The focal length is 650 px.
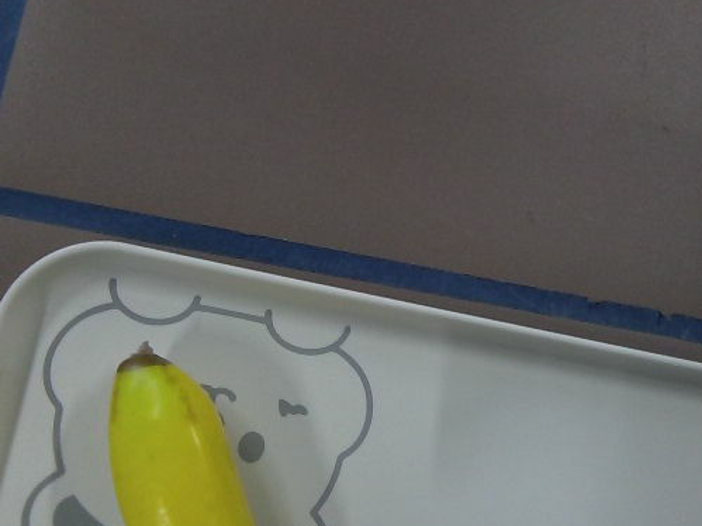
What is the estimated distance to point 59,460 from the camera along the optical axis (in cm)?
22.2

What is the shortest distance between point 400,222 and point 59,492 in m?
0.15

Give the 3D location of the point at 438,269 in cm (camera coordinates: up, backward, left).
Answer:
(-0.2, -24.9, -3.3)

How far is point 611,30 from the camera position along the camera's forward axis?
0.27 metres

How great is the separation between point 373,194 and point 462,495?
11.6 centimetres

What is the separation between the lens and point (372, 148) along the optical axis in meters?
0.25

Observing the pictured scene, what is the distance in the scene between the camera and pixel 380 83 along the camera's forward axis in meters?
0.26

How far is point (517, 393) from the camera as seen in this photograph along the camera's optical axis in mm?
242

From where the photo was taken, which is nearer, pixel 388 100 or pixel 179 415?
pixel 179 415

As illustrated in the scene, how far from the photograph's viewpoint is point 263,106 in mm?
252

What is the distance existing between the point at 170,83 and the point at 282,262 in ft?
0.26

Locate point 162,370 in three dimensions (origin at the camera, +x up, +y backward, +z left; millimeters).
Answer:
(-34, -206, 59)

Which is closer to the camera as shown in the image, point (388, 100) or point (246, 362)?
point (246, 362)

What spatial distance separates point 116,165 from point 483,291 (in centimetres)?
14.3

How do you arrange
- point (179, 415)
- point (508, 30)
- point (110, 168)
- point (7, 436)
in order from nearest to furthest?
point (179, 415), point (7, 436), point (110, 168), point (508, 30)

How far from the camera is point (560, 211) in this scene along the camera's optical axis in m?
0.26

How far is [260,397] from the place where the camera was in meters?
0.23

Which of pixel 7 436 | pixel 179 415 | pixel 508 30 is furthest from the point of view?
pixel 508 30

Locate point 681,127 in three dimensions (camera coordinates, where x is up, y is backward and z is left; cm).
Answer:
(5.7, -26.9, -13.8)

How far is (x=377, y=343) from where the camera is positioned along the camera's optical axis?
239 millimetres

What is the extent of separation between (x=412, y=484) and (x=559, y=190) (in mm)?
127

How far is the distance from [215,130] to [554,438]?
17.1 centimetres

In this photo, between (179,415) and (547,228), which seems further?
(547,228)
